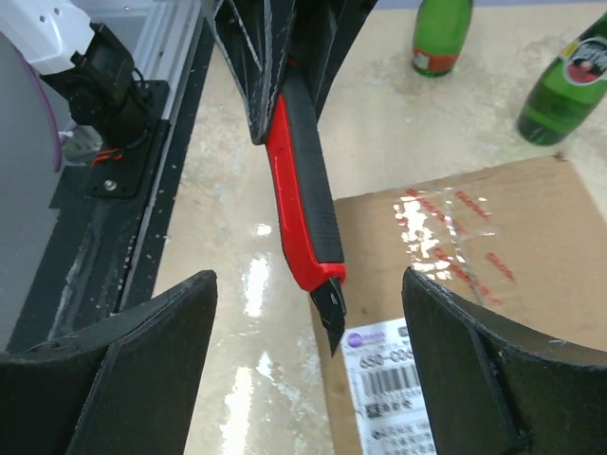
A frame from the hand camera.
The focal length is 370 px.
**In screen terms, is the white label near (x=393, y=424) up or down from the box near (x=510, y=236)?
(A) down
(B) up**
A

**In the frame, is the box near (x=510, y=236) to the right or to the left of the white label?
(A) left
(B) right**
B

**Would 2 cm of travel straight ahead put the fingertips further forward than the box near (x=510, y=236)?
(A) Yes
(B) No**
B

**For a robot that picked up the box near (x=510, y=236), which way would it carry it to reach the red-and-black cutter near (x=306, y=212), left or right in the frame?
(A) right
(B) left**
B

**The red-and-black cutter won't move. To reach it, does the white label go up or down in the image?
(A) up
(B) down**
A

